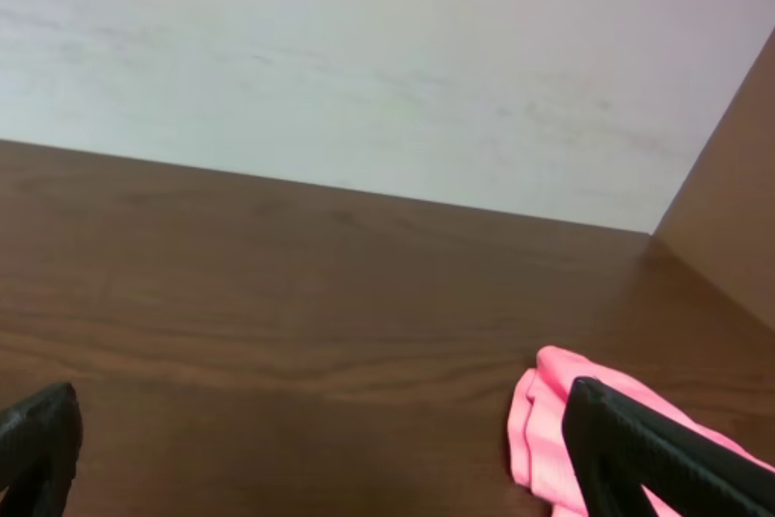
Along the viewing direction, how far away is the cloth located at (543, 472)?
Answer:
The camera sees the cloth at a depth of 28.1cm.
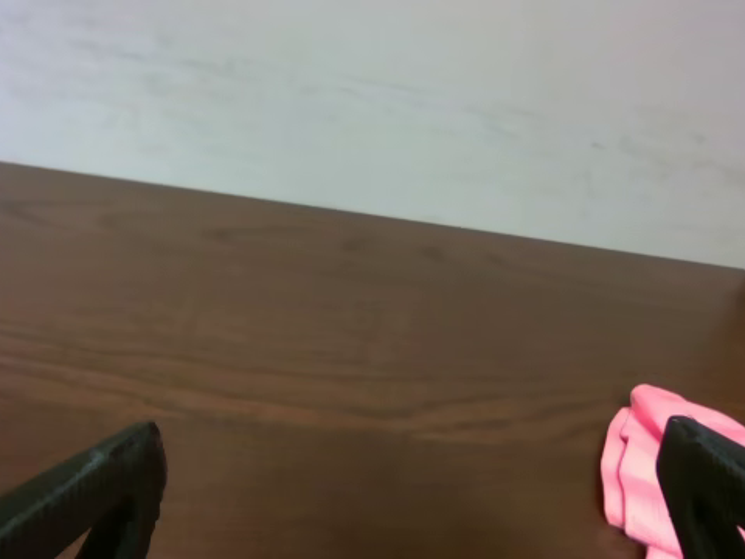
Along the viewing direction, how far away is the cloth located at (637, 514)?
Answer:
The camera sees the cloth at a depth of 28.0cm.
